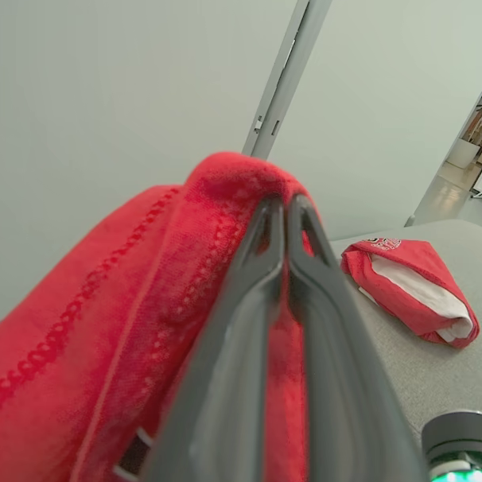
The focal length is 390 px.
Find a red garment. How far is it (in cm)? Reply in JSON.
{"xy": [429, 308], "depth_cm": 49.2}
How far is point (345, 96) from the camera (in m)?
0.94
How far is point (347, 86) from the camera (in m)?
0.93
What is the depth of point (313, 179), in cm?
102.4
